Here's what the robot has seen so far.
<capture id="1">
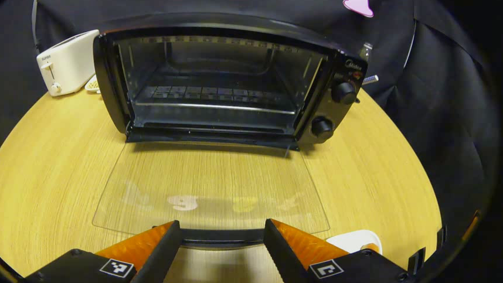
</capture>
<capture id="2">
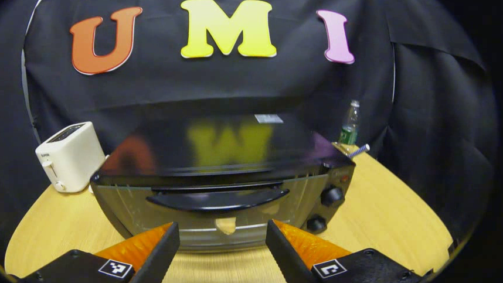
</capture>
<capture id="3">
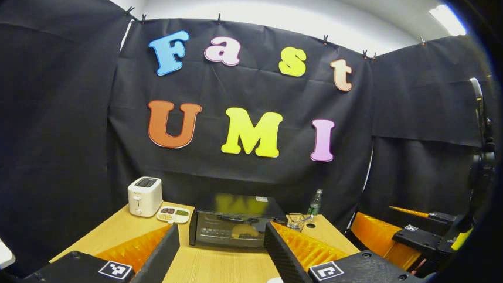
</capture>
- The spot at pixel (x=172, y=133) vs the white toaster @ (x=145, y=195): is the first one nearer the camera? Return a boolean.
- False
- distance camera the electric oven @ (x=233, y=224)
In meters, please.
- The camera sees the electric oven @ (x=233, y=224) at a depth of 0.576 m.
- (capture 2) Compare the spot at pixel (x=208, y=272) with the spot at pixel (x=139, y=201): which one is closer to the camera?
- Weighing the spot at pixel (x=208, y=272) against the spot at pixel (x=139, y=201) for camera distance, the nearer is the spot at pixel (x=139, y=201).
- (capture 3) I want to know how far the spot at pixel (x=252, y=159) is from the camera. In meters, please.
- The spot at pixel (x=252, y=159) is at a depth of 1.104 m.
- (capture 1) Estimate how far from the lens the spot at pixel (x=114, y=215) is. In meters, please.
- The distance from the camera to the spot at pixel (x=114, y=215) is 0.169 m.
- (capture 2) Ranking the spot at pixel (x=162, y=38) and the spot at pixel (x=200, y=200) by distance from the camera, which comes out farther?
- Between the spot at pixel (x=200, y=200) and the spot at pixel (x=162, y=38), the one that lies farther from the camera is the spot at pixel (x=162, y=38).
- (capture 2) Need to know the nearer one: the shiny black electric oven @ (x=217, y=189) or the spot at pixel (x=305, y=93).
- In the depth comparison of the shiny black electric oven @ (x=217, y=189) and the spot at pixel (x=305, y=93), the closer one is the shiny black electric oven @ (x=217, y=189).
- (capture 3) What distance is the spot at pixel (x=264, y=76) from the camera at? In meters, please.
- Looking through the camera, the spot at pixel (x=264, y=76) is about 1.105 m away.
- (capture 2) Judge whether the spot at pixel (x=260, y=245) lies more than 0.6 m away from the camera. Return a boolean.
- False
